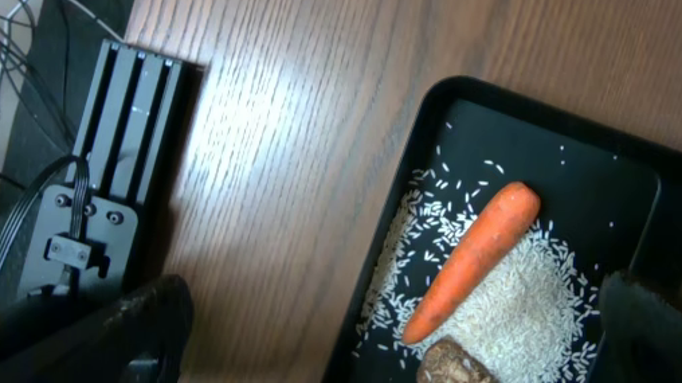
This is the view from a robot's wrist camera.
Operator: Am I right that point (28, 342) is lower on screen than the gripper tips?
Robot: Yes
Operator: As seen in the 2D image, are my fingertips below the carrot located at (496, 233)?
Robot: Yes
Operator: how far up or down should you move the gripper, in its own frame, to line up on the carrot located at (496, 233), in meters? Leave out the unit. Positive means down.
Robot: 0.104
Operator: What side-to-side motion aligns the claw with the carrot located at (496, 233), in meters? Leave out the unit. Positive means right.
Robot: 0.064
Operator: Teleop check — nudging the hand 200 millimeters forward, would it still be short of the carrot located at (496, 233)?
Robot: No
